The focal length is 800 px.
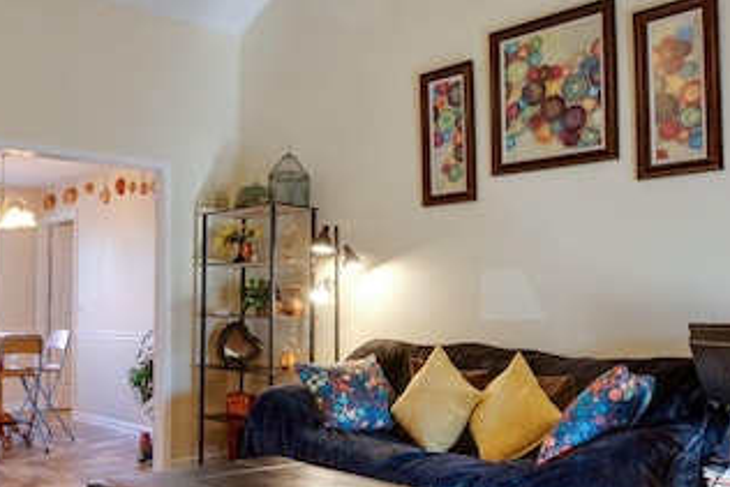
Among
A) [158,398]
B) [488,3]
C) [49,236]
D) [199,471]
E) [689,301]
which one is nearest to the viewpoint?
[199,471]

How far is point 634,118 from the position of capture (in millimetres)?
3731

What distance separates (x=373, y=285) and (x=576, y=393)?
5.06ft

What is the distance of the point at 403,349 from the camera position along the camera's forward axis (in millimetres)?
4311

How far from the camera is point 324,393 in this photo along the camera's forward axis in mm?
3841

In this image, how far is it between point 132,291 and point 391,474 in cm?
429

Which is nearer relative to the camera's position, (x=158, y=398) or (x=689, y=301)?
(x=689, y=301)

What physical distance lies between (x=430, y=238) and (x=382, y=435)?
3.87 feet

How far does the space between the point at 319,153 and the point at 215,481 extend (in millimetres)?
2763

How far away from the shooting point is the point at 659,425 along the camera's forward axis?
3006 millimetres

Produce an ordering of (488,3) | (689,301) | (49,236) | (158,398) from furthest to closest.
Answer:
(49,236) > (158,398) > (488,3) > (689,301)

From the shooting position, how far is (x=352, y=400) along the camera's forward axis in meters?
3.84

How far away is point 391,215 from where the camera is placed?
466 cm

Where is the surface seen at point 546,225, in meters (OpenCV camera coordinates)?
(0.84, -0.08, 4.00)

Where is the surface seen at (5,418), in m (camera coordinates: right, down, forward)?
(-2.91, 1.43, 6.11)

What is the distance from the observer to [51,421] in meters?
7.15

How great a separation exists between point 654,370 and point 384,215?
1.84 meters

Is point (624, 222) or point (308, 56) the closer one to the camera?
point (624, 222)

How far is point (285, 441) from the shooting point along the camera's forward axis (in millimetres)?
3696

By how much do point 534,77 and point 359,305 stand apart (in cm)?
161

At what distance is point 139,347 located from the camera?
21.8ft

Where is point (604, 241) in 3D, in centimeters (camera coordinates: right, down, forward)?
(105, 0, 380)
